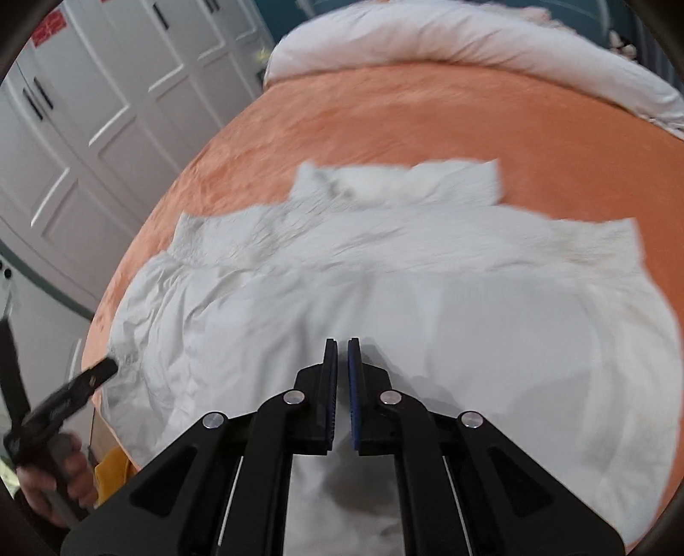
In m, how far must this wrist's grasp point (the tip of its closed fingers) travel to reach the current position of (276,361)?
0.039

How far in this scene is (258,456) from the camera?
5.1 centimetres

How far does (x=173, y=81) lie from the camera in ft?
2.739

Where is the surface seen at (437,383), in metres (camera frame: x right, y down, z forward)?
(0.045, 0.050, 0.112)

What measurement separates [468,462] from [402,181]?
10.49 inches

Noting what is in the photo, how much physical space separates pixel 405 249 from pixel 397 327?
0.186ft

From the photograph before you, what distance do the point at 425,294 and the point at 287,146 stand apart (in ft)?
1.376

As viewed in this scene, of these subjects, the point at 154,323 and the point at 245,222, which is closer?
the point at 154,323

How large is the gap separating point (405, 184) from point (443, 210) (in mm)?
102

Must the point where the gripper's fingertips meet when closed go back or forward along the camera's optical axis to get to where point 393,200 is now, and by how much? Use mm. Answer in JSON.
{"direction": "forward", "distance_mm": 114}

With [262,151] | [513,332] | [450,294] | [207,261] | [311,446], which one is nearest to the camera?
[311,446]

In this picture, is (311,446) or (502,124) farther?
(502,124)

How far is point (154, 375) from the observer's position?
170 mm

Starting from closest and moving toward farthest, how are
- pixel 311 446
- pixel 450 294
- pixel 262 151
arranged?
pixel 311 446 → pixel 450 294 → pixel 262 151

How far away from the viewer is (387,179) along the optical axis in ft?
0.893

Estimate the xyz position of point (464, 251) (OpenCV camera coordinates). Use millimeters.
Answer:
(74, -17, 149)

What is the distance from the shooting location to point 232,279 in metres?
0.201

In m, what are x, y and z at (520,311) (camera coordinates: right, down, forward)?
(0.095, 0.018, 0.116)

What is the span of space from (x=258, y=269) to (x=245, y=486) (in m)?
0.179

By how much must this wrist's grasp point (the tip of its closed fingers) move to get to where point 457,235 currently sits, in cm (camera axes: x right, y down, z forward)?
(7.2, -6.4, 2.7)

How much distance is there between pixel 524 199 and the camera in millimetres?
240

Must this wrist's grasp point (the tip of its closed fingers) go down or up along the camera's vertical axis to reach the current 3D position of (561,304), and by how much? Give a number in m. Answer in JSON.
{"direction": "up", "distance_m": 0.022}

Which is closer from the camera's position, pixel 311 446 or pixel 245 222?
pixel 311 446

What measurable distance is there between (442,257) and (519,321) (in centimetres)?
6.1

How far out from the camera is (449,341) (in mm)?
121

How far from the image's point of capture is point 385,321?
0.137m

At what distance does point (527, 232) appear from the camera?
138mm
